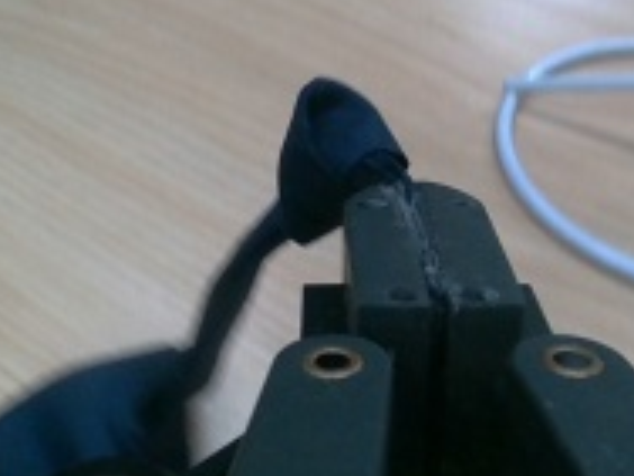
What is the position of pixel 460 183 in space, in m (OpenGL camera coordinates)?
(0.046, 0.017, -0.232)

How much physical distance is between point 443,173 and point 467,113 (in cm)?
3.5

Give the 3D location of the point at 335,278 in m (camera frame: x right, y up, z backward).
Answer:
(0.005, -0.011, -0.206)

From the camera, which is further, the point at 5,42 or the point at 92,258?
the point at 5,42

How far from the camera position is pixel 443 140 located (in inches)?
9.74

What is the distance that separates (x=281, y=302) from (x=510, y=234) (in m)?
0.071

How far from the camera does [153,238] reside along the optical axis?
0.715 ft

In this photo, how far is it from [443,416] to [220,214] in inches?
5.97

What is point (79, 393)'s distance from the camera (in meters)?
0.173

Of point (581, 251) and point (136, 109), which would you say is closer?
point (581, 251)

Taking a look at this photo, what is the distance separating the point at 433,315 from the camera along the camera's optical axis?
0.080 meters

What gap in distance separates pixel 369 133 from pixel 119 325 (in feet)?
0.352

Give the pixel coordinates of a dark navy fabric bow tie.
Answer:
(146, 362)

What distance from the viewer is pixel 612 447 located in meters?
0.059

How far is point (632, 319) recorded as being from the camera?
19.3 centimetres

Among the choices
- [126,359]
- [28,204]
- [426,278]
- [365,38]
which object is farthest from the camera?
[365,38]

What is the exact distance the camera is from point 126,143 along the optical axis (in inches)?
9.84

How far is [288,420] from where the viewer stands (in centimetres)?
6.3
